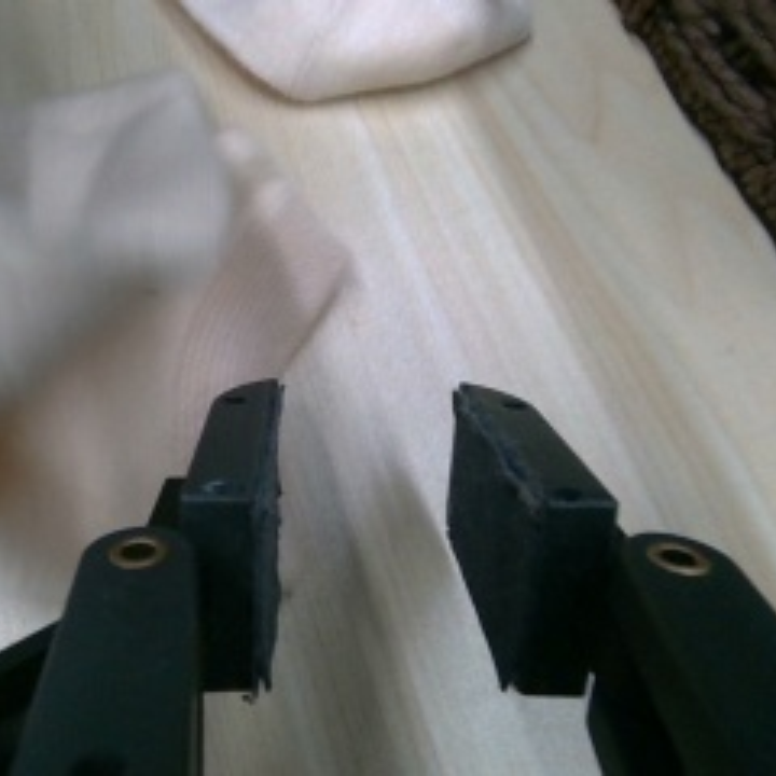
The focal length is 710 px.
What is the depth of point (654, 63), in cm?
16.0
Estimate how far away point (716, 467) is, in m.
0.124
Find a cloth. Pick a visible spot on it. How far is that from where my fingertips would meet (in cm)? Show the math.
Where the fingertips would meet: at (353, 429), depth ≈ 11.2 cm
Cloth: at (328, 50), depth ≈ 14.4 cm
Ahead = object depth − fingertip depth = 14.4 − 11.2 = 3.2 cm
Right of the fingertips ≈ -0.3 cm
Down from the fingertips ≈ -7.6 cm
Straight-line distance = √(ahead² + right² + down²) = √(3.2² + (-0.3)² + (-7.6)²) = 8.3 cm
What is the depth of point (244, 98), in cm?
14.7
